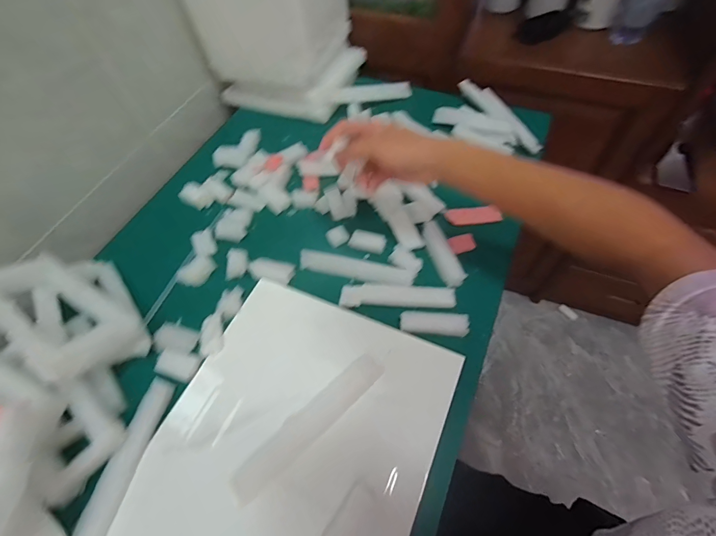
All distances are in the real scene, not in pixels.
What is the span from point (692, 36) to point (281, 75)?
0.82 meters

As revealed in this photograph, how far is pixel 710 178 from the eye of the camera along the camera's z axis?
0.80 metres

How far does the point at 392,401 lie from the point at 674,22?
35.77 inches

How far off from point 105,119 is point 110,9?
0.16 m

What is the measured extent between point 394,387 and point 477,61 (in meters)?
0.66

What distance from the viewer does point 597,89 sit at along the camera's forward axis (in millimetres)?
661

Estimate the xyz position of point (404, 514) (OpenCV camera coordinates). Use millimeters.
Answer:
(46, 247, 370)

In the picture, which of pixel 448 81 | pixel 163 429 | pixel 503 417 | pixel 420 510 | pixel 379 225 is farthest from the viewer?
pixel 503 417

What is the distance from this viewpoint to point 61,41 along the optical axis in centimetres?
50.0

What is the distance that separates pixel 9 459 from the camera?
12.04 inches

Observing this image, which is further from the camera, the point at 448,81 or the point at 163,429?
the point at 448,81

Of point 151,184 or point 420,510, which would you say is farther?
point 151,184

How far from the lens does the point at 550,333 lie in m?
1.19

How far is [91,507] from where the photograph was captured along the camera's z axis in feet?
1.21

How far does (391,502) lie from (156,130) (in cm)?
68.1

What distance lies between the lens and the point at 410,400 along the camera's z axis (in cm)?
42.4

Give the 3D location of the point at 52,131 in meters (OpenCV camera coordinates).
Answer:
(-0.428, -0.192, 0.517)

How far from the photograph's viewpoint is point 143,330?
45.8cm

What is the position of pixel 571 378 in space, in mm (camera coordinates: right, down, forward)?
(640, 333, 1105)

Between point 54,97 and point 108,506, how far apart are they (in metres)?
0.53

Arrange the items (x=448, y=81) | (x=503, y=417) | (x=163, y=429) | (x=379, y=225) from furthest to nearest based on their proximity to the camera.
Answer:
(x=503, y=417) > (x=448, y=81) > (x=379, y=225) > (x=163, y=429)

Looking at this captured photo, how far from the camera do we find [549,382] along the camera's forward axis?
43.66 inches

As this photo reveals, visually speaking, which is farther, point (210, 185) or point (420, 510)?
point (210, 185)
